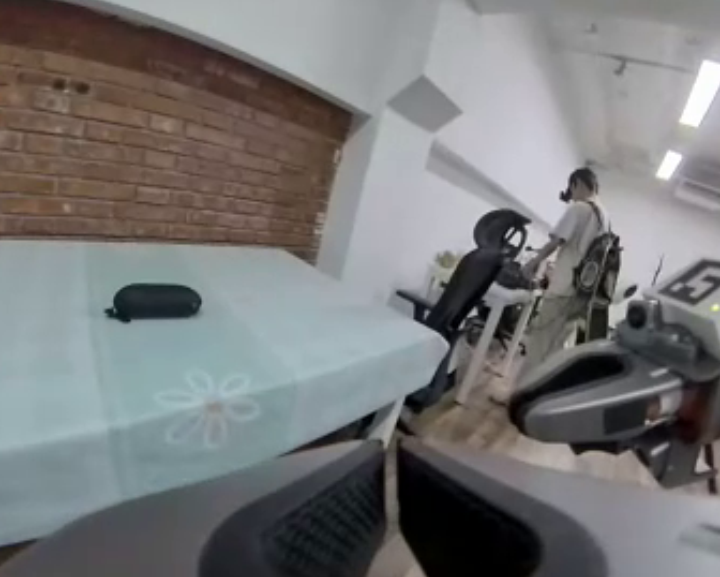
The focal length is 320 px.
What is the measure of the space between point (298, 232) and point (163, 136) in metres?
0.695

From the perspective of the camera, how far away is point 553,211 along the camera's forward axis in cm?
406.3

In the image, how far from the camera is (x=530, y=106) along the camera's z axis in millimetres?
2444

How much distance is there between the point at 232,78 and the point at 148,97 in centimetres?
29.7

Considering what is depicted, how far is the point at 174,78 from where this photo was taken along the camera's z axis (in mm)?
857

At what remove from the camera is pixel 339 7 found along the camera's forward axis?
99.8 centimetres

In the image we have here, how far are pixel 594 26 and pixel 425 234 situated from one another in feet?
7.715

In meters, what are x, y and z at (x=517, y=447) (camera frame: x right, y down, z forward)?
(0.852, 0.877, 1.550)

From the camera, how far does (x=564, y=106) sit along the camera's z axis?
3132 millimetres

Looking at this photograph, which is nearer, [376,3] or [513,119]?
[376,3]

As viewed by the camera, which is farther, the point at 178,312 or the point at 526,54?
the point at 526,54

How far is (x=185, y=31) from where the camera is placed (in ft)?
2.407

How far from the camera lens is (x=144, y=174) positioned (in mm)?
919

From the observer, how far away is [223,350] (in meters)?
0.527

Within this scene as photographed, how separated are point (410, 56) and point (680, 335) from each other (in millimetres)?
1416

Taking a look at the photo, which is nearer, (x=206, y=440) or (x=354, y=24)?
(x=206, y=440)

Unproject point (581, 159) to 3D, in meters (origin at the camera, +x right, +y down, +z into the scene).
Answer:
(3.737, -2.198, 4.557)

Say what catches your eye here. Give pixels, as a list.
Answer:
- red brick wall (16,127)
